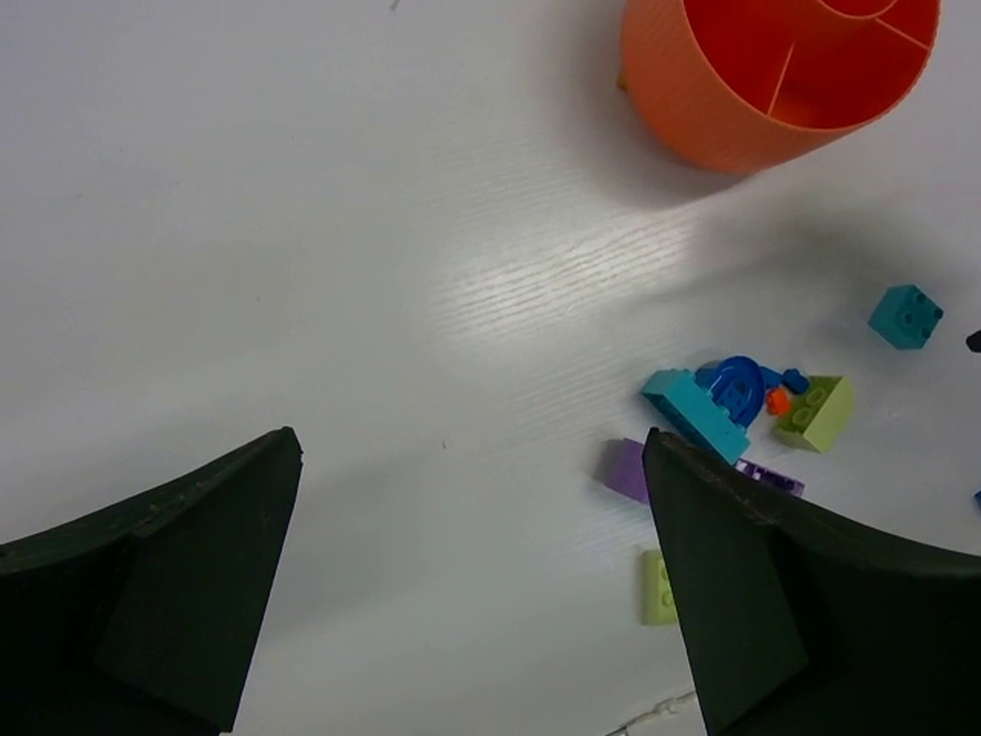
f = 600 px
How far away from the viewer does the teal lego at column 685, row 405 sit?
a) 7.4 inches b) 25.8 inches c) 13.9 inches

c

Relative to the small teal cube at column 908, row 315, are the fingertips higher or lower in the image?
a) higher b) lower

b

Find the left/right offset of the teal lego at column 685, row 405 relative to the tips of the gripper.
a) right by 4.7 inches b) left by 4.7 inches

a

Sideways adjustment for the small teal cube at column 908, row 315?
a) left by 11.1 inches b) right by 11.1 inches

b

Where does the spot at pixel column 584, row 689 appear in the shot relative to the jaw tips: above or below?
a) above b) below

b

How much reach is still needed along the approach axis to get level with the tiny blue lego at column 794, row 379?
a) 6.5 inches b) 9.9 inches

a

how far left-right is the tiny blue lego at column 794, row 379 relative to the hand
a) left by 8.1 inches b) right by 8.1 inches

b

